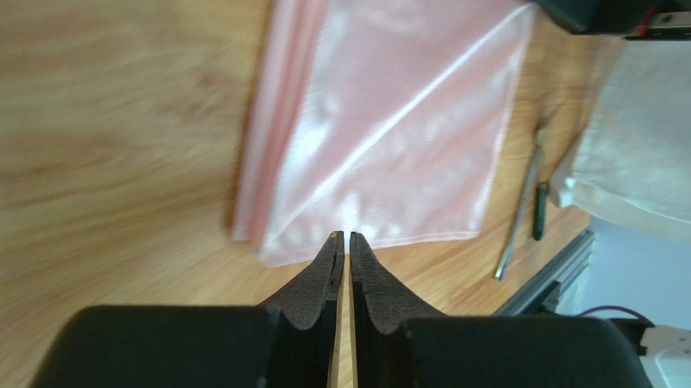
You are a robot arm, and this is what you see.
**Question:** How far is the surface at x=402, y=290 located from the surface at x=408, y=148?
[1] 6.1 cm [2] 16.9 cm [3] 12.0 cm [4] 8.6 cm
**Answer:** 2

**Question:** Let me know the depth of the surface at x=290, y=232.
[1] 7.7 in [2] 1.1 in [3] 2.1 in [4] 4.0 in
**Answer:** 1

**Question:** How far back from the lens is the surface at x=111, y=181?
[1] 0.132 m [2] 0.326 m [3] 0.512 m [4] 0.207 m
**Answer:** 1

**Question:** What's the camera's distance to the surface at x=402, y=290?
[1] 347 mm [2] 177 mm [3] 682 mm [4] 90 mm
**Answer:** 4

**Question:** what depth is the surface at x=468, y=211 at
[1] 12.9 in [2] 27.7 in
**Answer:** 1

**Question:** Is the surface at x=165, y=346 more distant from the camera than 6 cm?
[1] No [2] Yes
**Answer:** 1

